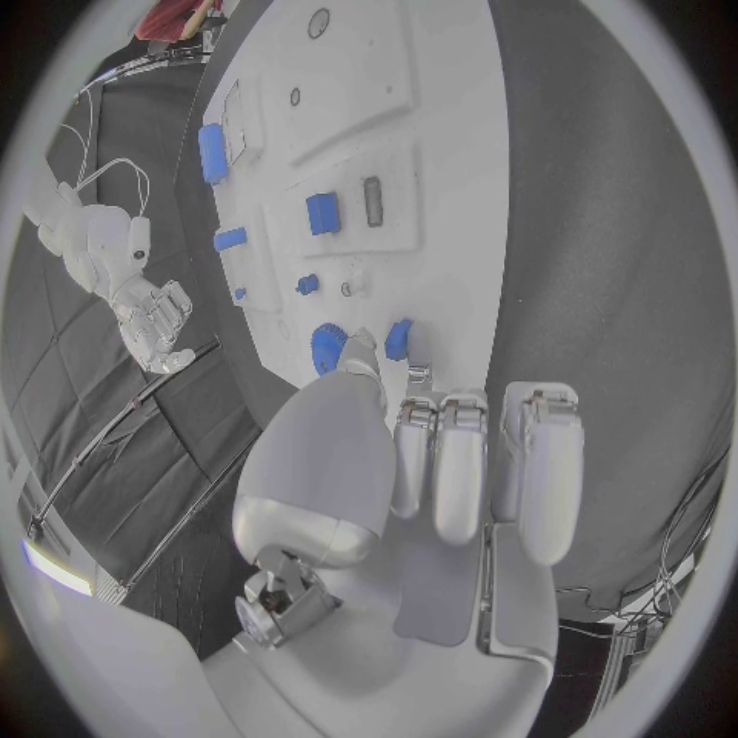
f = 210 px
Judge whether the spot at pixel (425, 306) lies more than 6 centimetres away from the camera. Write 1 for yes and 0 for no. 1
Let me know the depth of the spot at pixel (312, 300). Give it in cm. ~20.3 centimetres
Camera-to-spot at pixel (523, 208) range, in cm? ~8.0 centimetres
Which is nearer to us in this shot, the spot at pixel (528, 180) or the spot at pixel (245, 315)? the spot at pixel (528, 180)
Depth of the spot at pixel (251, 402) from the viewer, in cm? ~67.7 centimetres
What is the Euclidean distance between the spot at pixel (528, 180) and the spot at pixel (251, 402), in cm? ~81.8 centimetres
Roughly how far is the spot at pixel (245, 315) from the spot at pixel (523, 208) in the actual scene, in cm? ~41.4 centimetres
